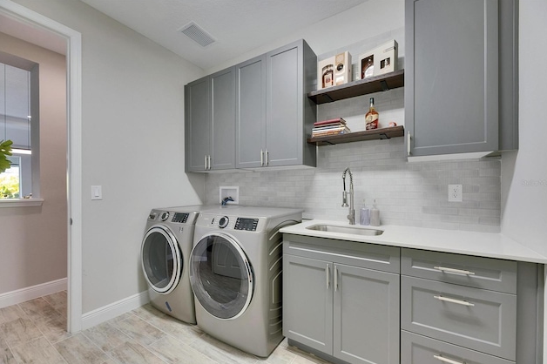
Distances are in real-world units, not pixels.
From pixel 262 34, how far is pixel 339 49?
809mm

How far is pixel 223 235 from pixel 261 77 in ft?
4.78

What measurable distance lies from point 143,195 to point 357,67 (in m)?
2.35

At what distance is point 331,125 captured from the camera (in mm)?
1934

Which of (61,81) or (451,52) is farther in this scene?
(61,81)

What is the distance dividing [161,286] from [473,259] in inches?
89.2

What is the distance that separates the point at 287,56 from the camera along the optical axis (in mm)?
2043

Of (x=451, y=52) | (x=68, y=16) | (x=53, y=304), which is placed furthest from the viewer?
(x=53, y=304)

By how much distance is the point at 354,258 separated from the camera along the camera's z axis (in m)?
1.42

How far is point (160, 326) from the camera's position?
2002 mm

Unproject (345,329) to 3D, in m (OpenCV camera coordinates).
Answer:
(0.44, 0.91, 1.45)

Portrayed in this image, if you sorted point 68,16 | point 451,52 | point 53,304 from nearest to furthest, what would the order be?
point 451,52
point 68,16
point 53,304

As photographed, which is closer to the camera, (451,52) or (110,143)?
(451,52)

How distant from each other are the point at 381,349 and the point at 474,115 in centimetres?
144

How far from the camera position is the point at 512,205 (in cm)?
137

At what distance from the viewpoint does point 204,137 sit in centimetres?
264

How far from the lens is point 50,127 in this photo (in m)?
2.64

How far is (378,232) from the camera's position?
1722 millimetres

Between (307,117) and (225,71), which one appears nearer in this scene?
(307,117)

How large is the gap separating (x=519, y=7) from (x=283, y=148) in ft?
5.23

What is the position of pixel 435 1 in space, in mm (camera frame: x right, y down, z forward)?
(997, -1109, 1450)

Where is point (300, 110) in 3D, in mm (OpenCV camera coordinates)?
(222, -601, 1975)

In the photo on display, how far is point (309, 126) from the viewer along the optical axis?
6.81 feet
